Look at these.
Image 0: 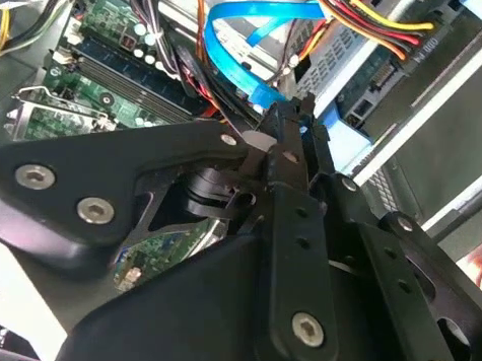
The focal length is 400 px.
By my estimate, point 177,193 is 10.8 cm from the camera.
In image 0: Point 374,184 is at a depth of 24.9 cm.
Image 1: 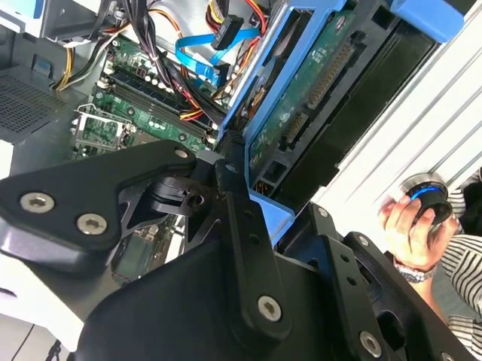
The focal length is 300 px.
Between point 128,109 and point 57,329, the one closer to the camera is point 57,329.
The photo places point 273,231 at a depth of 12.9 cm.
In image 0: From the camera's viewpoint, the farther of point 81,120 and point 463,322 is point 81,120.
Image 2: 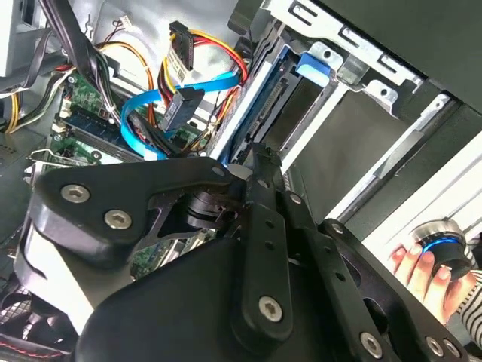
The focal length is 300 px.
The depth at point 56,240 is 6.5 cm.
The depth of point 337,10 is 11.9 cm.
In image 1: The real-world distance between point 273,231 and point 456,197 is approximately 73.2 cm.
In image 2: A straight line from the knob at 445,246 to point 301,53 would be 35.5 cm long.
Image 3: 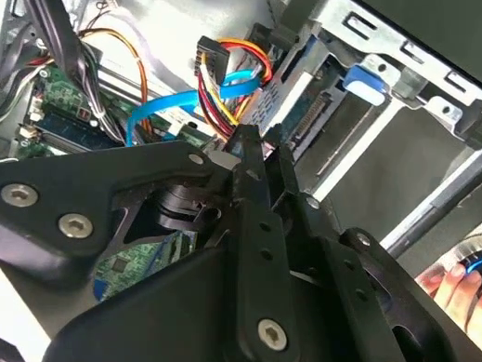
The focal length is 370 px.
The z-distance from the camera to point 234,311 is 6.5 cm.
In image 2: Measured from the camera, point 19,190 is 33.0 cm away.
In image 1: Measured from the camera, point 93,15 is 27.5 cm away.
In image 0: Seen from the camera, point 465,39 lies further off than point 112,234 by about 8.6 cm.
